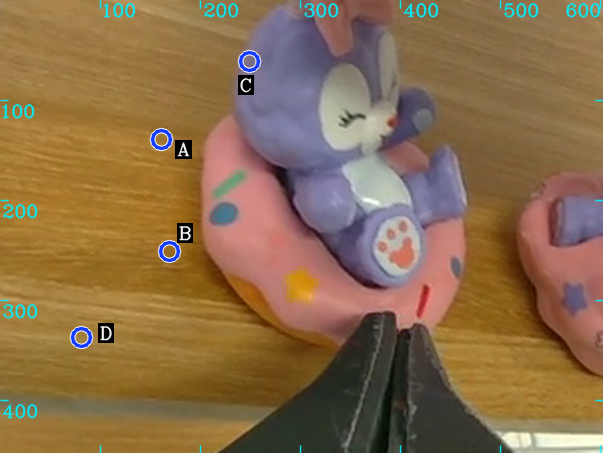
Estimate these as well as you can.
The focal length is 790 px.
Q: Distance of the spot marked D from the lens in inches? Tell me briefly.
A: The depth of the spot marked D is 5.7 in.
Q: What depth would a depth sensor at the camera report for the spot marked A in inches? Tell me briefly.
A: The camera is separated from the spot marked A by 6.9 in.
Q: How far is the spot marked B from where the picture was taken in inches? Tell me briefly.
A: The distance from the camera to the spot marked B is 6.4 in.
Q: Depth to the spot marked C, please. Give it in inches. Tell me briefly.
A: The spot marked C appears at a camera distance of 5.6 in.
